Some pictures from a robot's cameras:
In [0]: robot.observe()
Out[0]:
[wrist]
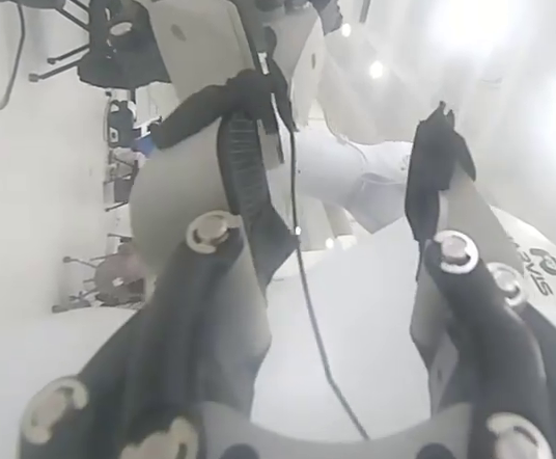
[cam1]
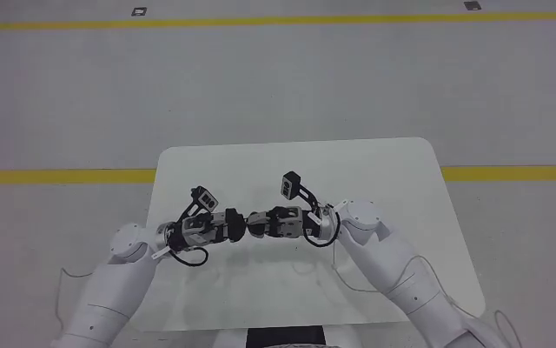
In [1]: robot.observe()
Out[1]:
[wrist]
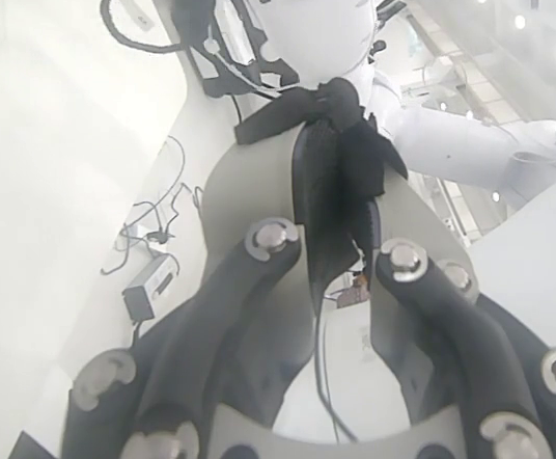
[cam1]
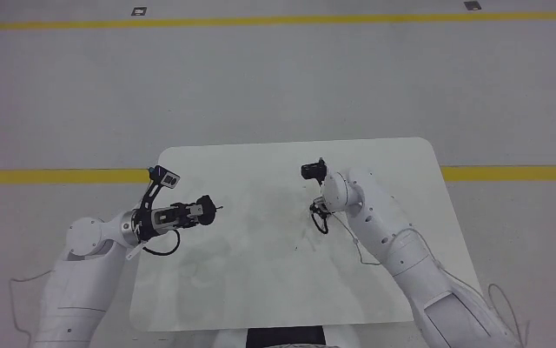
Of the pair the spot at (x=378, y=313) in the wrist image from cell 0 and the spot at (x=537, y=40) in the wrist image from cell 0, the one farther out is the spot at (x=537, y=40) in the wrist image from cell 0.
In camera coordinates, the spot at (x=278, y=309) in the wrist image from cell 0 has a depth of 395 millimetres.
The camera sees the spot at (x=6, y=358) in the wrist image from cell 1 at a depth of 416 millimetres.
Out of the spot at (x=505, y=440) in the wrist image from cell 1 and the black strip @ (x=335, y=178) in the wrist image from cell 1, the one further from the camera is the black strip @ (x=335, y=178) in the wrist image from cell 1.
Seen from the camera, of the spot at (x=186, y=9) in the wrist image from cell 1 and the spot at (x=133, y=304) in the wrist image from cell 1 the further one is the spot at (x=186, y=9) in the wrist image from cell 1.
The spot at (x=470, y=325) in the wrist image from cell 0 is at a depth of 79 millimetres.
